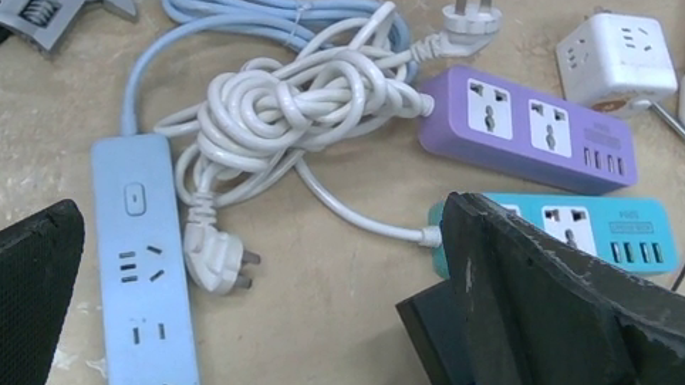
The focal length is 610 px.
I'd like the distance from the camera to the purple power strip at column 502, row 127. 37.6 centimeters
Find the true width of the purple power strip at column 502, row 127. 5.7 centimeters
